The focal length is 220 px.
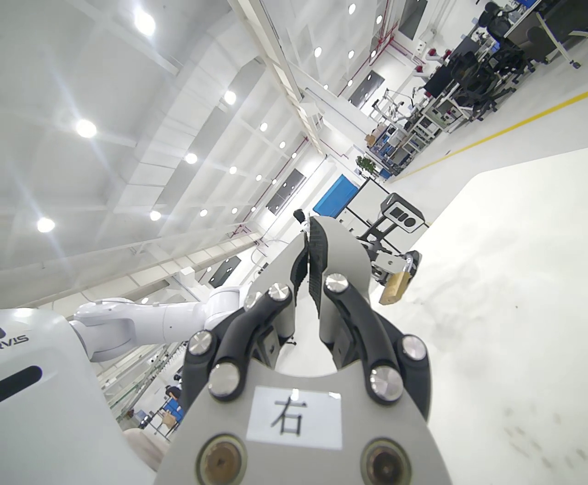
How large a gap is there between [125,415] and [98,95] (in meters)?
6.186

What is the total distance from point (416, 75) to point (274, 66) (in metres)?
3.362

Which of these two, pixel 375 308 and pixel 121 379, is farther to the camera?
pixel 121 379

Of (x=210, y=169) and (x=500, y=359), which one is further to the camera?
(x=210, y=169)

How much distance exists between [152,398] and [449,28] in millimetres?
10972

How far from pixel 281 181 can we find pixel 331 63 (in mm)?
3169

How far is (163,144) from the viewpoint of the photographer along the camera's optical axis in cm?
315.2

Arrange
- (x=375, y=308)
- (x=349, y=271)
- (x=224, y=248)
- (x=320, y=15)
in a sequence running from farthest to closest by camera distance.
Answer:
1. (x=224, y=248)
2. (x=320, y=15)
3. (x=375, y=308)
4. (x=349, y=271)

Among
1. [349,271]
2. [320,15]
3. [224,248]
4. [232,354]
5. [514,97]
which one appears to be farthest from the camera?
[224,248]

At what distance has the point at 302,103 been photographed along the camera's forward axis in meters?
4.899

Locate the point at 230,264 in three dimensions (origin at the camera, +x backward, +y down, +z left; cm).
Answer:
(-613.6, 85.5, 184.3)

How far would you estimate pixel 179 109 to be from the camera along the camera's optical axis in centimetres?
297.1

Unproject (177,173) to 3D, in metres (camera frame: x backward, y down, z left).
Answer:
(-3.933, -1.131, 2.186)

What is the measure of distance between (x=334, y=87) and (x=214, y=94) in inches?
156.82

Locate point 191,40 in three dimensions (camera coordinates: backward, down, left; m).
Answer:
(-2.465, -2.377, 1.284)

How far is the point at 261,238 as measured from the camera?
646.9 cm

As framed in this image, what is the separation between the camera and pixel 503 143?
2160 millimetres

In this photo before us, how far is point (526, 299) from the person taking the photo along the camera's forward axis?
23.3cm

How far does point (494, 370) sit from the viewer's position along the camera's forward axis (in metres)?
0.214

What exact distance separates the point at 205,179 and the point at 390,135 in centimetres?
468.3

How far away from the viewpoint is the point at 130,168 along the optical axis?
3.069 metres

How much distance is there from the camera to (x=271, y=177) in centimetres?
647.2

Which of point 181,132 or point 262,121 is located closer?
point 181,132
